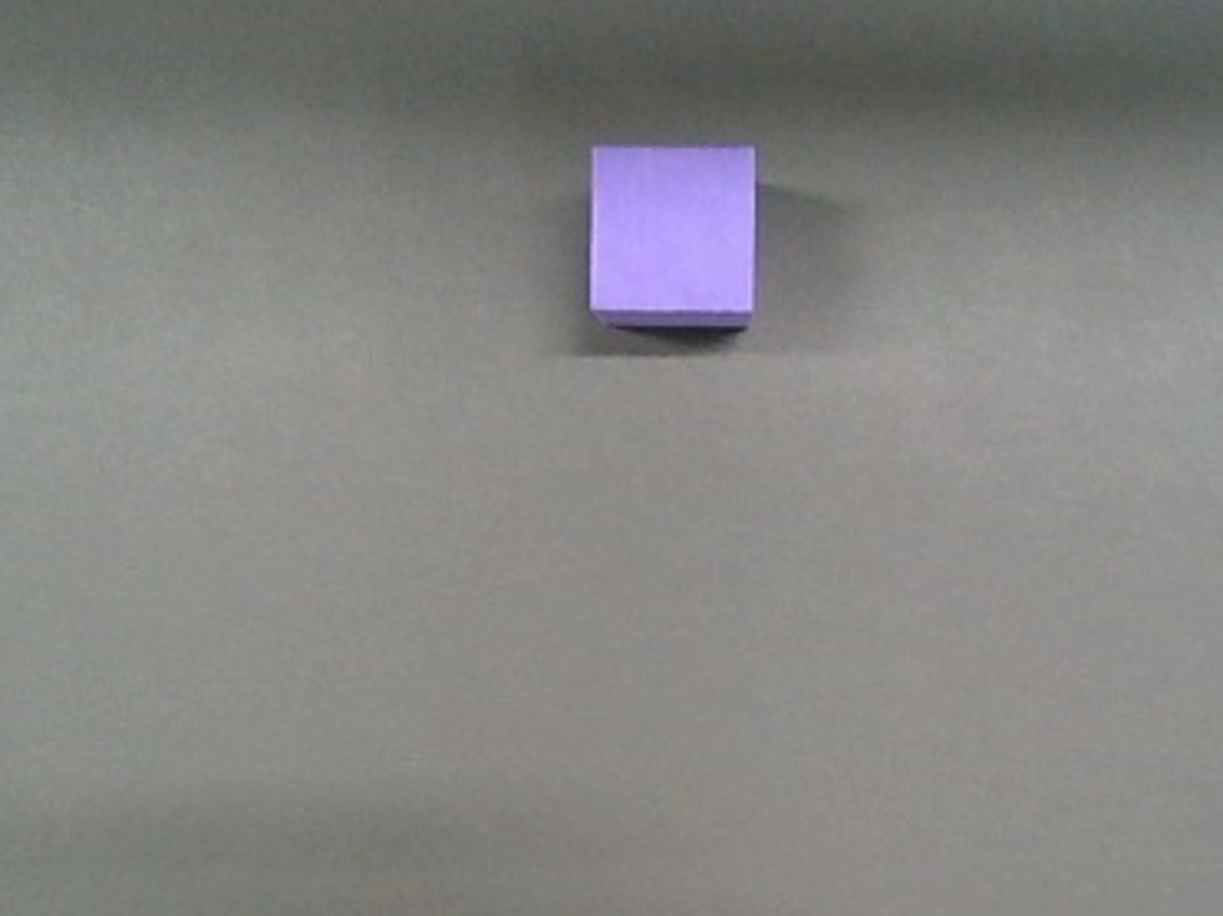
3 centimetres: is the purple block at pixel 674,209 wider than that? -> Yes
